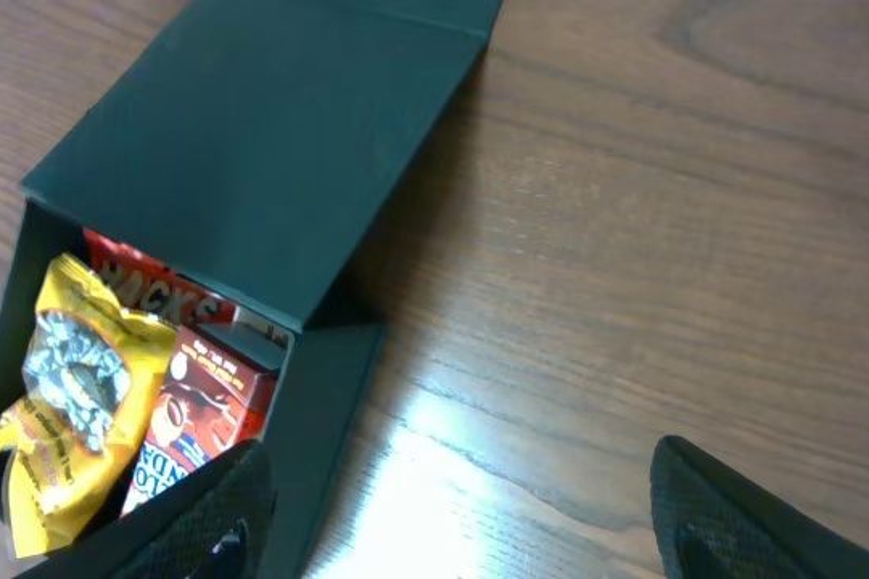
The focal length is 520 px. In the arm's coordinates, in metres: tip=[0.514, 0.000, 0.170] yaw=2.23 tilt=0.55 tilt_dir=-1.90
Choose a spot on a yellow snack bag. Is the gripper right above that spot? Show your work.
Yellow snack bag: at (74, 425)
Where the gripper would land: (569, 365)
Offset right in the picture ≈ -0.273 m
Offset up in the picture ≈ -0.041 m
Picture right, in the arm's axes = (cos(yaw), sin(yaw)) = (cos(2.23), sin(2.23)) = (-0.612, 0.790)
Picture up, in the arm's axes = (-sin(yaw), cos(yaw)) = (-0.790, -0.612)
Move = offset right × picture right + offset up × picture up = -0.273 × (-0.612, 0.790) + (-0.041) × (-0.790, -0.612) = (0.199, -0.191) m
Target = tip + move = (0.514, 0.000) + (0.199, -0.191) = (0.713, -0.191) m
Length of the move = √(0.199² + (-0.191)²) = 0.276 m
Lined up (within 0.02 m)? 0.276 ≥ 0.02, so no
